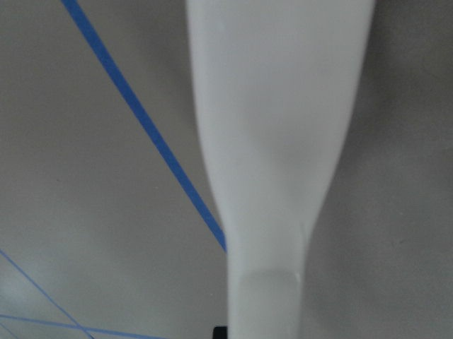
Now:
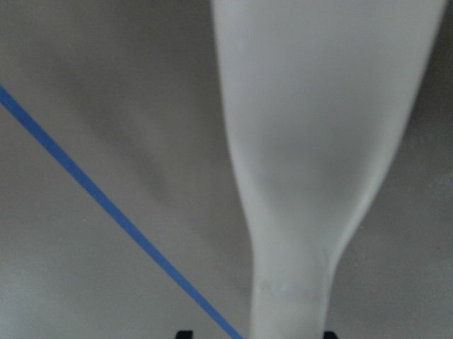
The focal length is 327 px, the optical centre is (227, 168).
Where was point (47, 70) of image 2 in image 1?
[159, 57]
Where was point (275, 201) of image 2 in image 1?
[330, 182]
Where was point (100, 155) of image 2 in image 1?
[185, 131]
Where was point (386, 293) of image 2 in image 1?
[416, 276]
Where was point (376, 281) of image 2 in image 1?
[409, 264]
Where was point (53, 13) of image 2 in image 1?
[176, 13]
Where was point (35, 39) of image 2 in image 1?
[156, 32]
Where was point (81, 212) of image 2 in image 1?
[155, 178]
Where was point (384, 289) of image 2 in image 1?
[415, 273]
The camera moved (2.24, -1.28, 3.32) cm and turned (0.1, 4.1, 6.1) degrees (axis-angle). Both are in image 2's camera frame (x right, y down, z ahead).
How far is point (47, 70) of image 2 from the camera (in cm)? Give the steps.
Match in image 1: (159, 57)
Lens distortion: small
Without the rotation = (159, 57) rotated by (-0.1, -4.1, -6.1) degrees = (123, 65)
Parallax in x = 123 − 47 = 76 px
Pixels from centre = 123 − 227 = -104 px
Depth = (focal length × move right − pixels from centre × move ahead) / parallax = (327 × 2.24 − (-104) × 3.32) / 76 = (732.48 − (-345.28)) / 76 = 1077.76 / 76 = 14.2 cm
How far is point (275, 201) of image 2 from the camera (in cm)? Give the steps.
Match in image 1: (330, 182)
Lens distortion: small
Without the rotation = (330, 182) rotated by (-0.1, -4.1, -6.1) degrees = (306, 173)
Parallax in x = 306 − 275 = 31 px
Pixels from centre = 306 − 227 = 79 px
Depth = (focal length × move right − pixels from centre × move ahead) / parallax = (327 × 2.24 − 79 × 3.32) / 31 = (732.48 − 262.28) / 31 = 470.2 / 31 = 15.2 cm
